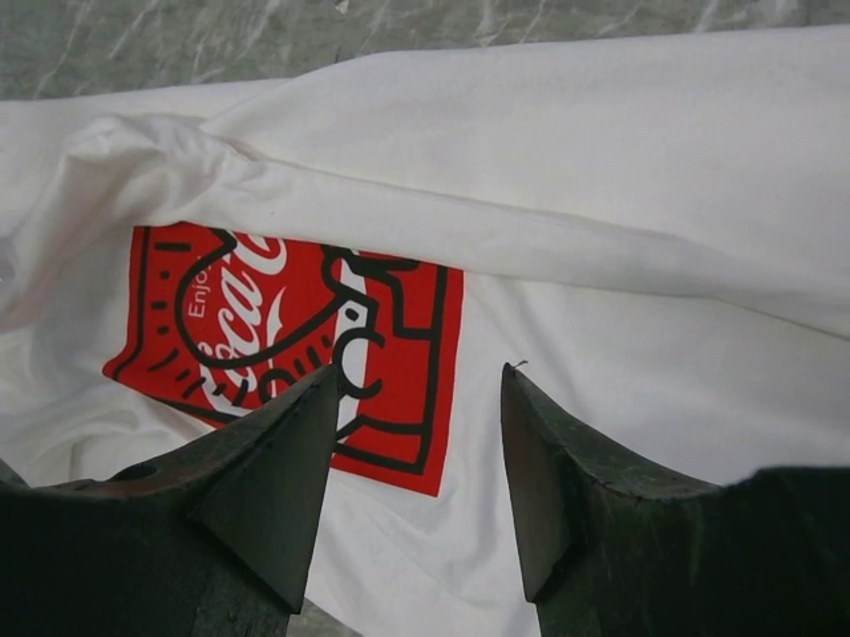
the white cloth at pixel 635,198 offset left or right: right 0.105 m
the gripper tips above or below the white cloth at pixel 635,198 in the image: below
